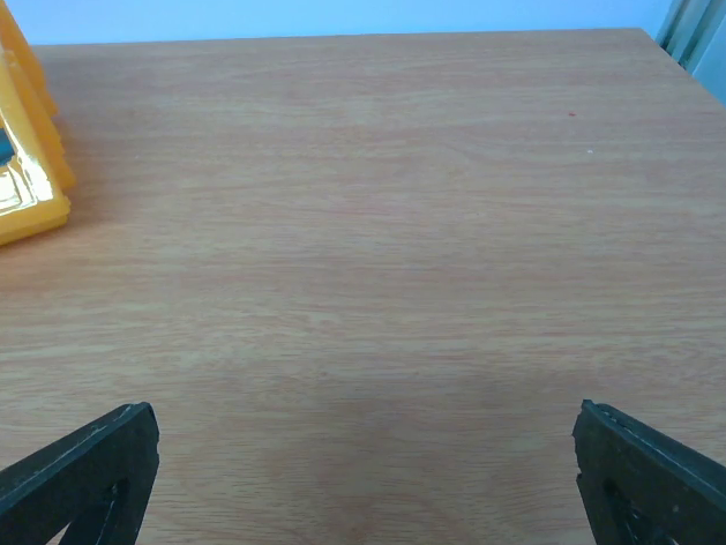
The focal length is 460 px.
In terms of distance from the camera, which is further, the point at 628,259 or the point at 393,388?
the point at 628,259

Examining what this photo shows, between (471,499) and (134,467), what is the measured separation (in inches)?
4.28

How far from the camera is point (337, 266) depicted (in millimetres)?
218

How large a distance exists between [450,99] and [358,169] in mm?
104

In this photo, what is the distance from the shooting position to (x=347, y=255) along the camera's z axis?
222mm

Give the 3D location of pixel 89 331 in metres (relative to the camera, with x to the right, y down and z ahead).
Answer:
(-0.118, 0.026, 0.194)

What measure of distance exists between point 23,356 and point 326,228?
144 mm

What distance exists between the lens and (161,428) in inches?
6.55

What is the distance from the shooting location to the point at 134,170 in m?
0.269

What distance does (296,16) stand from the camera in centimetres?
38.2

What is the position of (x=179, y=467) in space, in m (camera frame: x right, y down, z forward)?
(-0.064, 0.068, 0.157)

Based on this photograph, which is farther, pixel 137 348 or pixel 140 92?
pixel 140 92

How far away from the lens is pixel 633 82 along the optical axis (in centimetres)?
33.7

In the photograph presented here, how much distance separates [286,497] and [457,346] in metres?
0.087

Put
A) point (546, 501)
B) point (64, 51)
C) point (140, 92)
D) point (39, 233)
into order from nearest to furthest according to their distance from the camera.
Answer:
1. point (546, 501)
2. point (39, 233)
3. point (140, 92)
4. point (64, 51)

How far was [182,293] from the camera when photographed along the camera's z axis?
20.8 centimetres

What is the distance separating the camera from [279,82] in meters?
0.340

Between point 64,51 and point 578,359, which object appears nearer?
point 578,359

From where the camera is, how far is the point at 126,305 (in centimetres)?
20.4

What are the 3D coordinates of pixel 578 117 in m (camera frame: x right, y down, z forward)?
(0.146, -0.105, 0.305)

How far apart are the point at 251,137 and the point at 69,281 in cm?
13.7

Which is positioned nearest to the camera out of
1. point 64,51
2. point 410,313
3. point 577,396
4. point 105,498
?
point 105,498

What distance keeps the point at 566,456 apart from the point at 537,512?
23 mm
